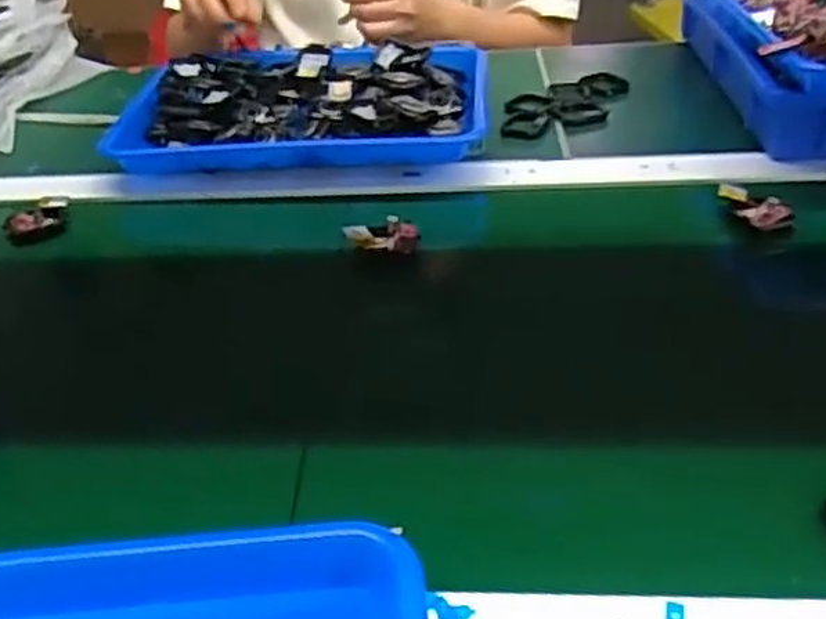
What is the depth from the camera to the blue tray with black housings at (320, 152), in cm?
81.3
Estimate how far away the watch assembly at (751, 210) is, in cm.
65.6
